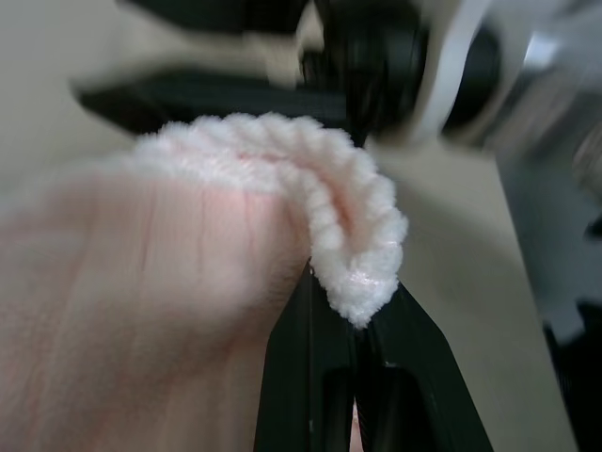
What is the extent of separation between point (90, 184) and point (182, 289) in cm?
3.7

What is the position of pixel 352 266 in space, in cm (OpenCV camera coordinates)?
(0.9, 0.7, 6.8)

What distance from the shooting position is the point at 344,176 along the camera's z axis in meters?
0.084

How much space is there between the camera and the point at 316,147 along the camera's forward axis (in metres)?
0.090

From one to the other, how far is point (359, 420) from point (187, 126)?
82 mm

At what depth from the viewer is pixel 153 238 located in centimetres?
9.1

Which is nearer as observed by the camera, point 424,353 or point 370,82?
point 424,353

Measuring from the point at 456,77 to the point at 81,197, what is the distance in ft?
0.344

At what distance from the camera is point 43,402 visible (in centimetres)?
6.8

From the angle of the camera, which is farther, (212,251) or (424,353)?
(212,251)

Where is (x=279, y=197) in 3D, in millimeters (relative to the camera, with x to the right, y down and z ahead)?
(-6, -8, 95)

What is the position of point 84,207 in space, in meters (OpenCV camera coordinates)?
(-0.053, -0.005, 0.089)

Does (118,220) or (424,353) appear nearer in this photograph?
(424,353)

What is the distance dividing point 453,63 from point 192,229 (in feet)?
0.275

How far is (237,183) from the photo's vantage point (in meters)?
0.098

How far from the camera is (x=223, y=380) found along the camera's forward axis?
0.082m

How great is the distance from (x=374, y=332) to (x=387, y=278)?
1.0cm

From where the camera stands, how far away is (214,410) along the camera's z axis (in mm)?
79

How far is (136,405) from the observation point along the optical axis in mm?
75

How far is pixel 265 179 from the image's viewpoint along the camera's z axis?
0.317 feet

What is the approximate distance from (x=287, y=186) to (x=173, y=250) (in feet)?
0.105
